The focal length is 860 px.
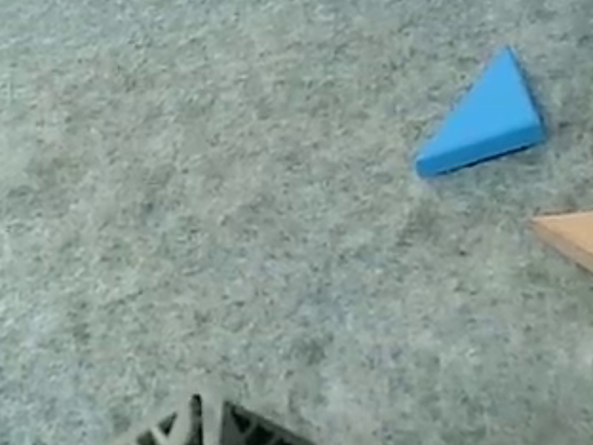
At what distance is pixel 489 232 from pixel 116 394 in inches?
4.37

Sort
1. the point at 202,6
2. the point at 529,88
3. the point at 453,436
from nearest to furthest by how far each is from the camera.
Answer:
the point at 453,436 → the point at 529,88 → the point at 202,6

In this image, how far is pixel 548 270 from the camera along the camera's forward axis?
0.215 m

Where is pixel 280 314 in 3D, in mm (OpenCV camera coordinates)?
(-4, 25, 235)

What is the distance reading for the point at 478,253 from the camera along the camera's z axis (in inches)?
8.78

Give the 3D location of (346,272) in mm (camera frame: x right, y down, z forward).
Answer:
(14, 14, 235)

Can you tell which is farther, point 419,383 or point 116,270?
point 116,270

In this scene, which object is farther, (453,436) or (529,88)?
(529,88)

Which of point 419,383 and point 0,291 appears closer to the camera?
point 419,383

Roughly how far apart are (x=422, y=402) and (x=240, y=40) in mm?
160

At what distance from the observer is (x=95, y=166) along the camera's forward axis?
0.968 ft

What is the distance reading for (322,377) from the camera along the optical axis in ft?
0.711

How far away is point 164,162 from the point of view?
284mm

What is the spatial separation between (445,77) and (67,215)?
5.16 inches

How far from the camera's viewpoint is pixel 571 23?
0.263 metres

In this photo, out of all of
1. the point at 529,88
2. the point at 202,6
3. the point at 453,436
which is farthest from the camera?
the point at 202,6

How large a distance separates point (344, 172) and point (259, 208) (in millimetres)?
28

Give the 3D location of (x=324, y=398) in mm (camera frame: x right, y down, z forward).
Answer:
(7, 44, 213)

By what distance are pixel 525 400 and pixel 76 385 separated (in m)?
0.124

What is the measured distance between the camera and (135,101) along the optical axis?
309mm

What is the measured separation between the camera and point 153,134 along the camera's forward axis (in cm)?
29.5

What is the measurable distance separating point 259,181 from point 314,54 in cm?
5.5

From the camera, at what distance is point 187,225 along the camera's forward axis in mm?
266
